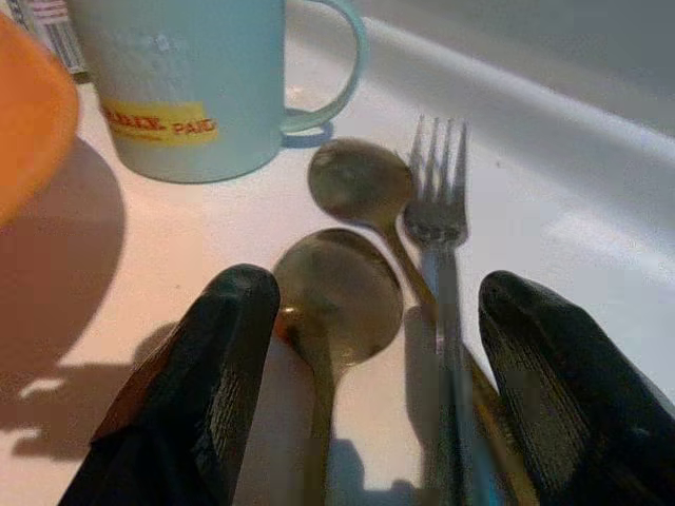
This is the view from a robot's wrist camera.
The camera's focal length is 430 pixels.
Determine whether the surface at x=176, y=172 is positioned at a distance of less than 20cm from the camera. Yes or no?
yes
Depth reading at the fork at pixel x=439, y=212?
about 16.9cm
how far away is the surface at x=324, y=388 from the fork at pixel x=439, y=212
about 8.7cm
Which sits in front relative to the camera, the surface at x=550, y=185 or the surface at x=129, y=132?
the surface at x=129, y=132
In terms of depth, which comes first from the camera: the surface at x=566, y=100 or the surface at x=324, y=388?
the surface at x=324, y=388
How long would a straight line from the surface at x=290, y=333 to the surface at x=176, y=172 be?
about 8.6cm
